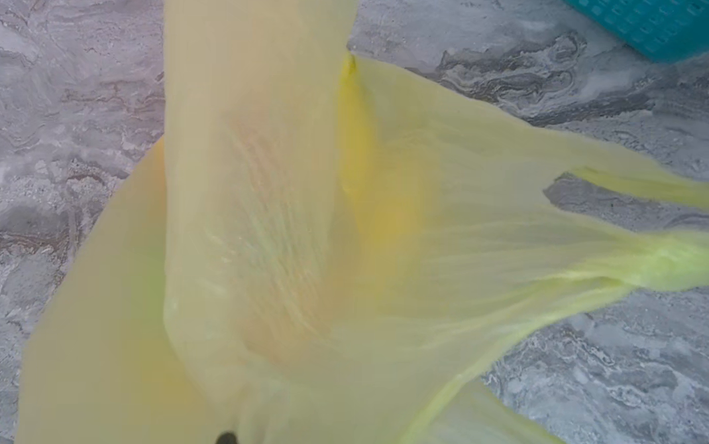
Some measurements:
[request] What's the distance to the point at [59, 183] from the camera position?
[reply] 36.2 centimeters.
[request] the depth at the point at [490, 411]?
[reply] 33.6 centimeters.
[request] In this image, is the point at [96, 90] over 20 centimeters away from the camera? (Y/N)
[reply] Y.
[request] Estimate the real-world distance between the point at [609, 399] and the point at [490, 411].
[reply] 7.3 centimeters.
[request] What's the range from the camera to the point at [543, 118]?
[reply] 37.8 centimeters.
[request] What's the distance between the point at [59, 183] and the point at [386, 40]?
[reply] 31.7 centimeters.
